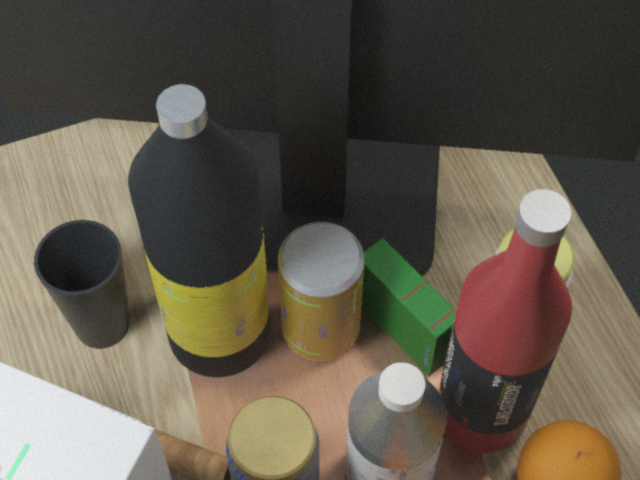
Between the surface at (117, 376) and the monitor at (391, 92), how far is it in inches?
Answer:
12.8
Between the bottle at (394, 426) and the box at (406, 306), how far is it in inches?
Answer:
5.9
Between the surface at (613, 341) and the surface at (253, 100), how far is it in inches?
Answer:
14.4
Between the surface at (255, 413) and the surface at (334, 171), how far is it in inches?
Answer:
9.5
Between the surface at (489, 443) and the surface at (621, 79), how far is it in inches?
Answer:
11.8
